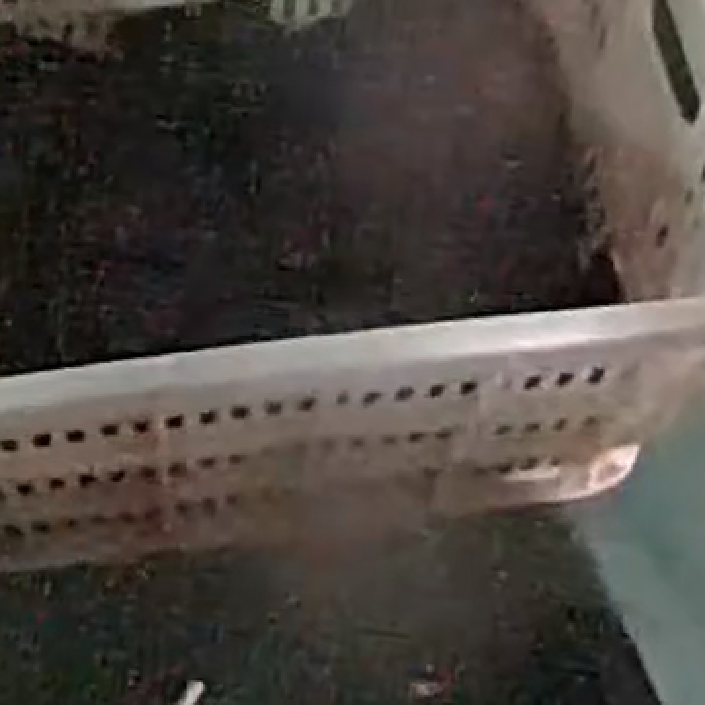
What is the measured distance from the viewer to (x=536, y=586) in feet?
2.81

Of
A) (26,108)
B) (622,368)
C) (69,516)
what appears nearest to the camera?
(622,368)

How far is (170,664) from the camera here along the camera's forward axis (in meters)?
0.83

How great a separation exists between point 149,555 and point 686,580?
0.34 m

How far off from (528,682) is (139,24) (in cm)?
48.2

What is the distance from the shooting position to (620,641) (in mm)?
846

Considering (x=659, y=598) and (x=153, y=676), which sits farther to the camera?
(x=659, y=598)

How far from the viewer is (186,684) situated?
2.726 feet

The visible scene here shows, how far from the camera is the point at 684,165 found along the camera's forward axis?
767 mm

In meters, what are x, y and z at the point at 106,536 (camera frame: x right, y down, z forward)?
(-0.146, 0.109, 0.829)

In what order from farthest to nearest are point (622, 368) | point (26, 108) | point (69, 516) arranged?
point (26, 108) → point (69, 516) → point (622, 368)

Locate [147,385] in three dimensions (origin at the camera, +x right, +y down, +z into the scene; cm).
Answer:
(-9.1, 1.5, 62.4)

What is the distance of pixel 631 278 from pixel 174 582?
331mm

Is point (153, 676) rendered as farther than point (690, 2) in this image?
Yes

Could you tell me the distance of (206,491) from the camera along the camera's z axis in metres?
0.85

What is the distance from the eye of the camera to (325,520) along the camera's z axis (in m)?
0.86

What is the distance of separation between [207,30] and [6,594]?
1.313 feet

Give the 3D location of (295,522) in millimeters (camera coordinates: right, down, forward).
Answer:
(-35, 103, 861)

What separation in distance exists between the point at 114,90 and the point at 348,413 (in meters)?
0.33

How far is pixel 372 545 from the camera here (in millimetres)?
865

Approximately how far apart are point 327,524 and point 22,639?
19.4 cm

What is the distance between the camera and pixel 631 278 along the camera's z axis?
0.87 m

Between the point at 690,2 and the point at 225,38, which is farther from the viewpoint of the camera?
the point at 225,38
